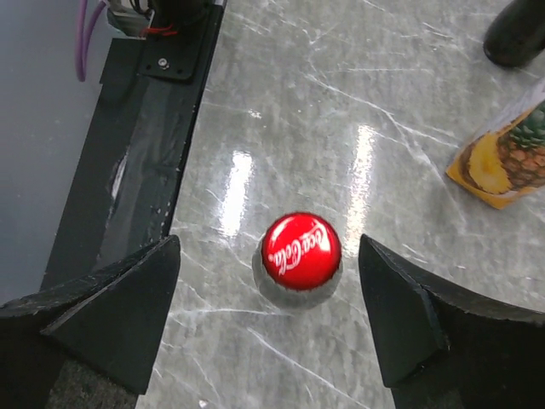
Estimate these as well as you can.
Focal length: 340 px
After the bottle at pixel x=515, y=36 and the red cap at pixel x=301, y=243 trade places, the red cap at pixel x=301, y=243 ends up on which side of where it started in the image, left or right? right
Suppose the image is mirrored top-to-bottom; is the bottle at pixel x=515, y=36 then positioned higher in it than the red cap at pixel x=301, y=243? no
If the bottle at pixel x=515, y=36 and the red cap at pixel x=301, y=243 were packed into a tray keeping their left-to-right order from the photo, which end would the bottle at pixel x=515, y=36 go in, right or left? right
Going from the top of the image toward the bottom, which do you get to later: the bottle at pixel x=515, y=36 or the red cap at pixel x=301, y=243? the red cap
